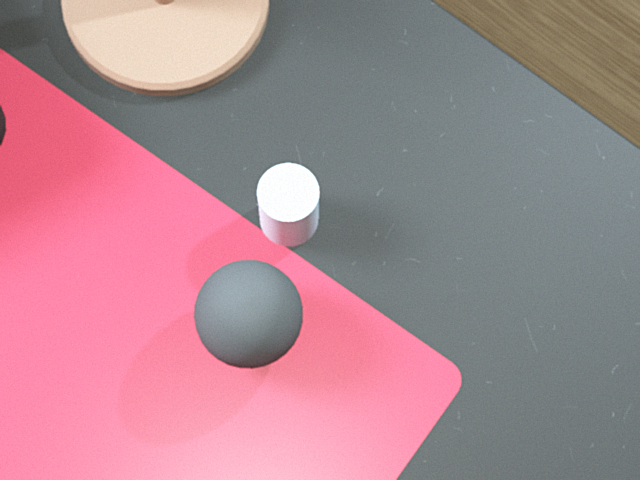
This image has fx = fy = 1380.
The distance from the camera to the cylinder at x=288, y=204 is 716 mm.
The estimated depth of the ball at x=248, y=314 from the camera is 684 mm.
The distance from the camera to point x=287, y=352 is 710 mm.
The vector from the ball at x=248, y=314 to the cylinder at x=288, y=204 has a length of 67 mm.
